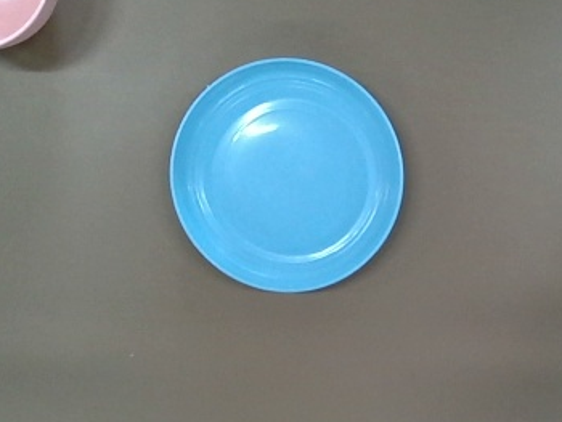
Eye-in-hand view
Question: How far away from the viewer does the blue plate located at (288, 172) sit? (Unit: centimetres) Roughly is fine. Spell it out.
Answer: fifty-six centimetres

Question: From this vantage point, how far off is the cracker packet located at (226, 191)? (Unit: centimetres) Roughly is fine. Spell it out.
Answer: not in this picture

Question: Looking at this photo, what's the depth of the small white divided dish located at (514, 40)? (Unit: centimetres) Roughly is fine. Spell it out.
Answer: not in frame

